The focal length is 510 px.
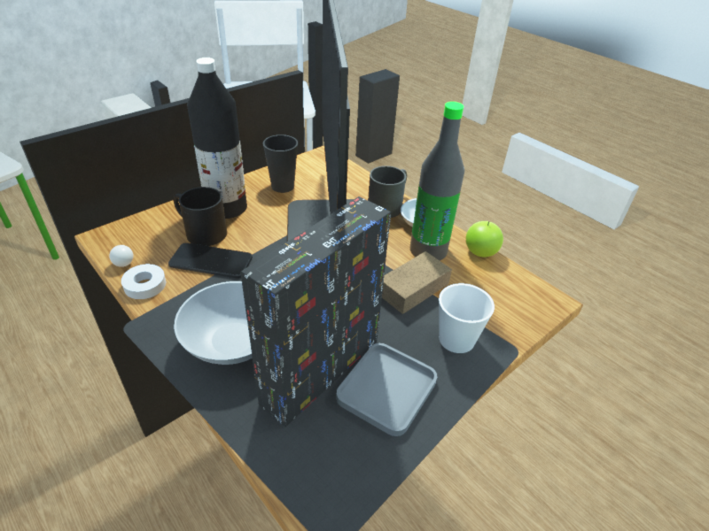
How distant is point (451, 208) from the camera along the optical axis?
92.0 cm

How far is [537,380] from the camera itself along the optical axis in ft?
6.154

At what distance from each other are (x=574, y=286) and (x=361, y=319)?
1815 millimetres

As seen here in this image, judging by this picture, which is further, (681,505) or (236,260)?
(681,505)

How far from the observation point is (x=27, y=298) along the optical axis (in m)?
2.075

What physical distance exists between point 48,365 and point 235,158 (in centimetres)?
132.7

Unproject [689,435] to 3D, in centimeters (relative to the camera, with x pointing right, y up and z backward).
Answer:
(113.3, -57.8, -173.0)

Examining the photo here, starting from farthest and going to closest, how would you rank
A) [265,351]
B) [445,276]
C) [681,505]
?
1. [681,505]
2. [445,276]
3. [265,351]

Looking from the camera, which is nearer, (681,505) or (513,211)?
(681,505)

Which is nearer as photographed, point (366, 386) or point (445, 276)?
point (366, 386)

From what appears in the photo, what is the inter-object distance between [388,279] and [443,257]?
0.161m

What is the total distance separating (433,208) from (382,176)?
23.4 centimetres

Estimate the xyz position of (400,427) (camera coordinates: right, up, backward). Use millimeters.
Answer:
(63, -224, -703)

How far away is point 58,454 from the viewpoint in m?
1.584

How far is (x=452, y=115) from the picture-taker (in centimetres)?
82.2

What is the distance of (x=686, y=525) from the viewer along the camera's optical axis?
1.504 m

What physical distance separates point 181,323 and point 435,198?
0.474 m

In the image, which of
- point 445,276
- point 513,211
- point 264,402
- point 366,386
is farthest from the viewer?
point 513,211

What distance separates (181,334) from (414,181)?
226.5 cm

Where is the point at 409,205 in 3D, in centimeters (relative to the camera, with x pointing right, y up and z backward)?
(11.7, 12.9, -110.1)

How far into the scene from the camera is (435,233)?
94.9cm

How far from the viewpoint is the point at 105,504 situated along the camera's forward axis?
4.847 ft

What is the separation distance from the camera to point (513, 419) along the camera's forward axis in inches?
68.79
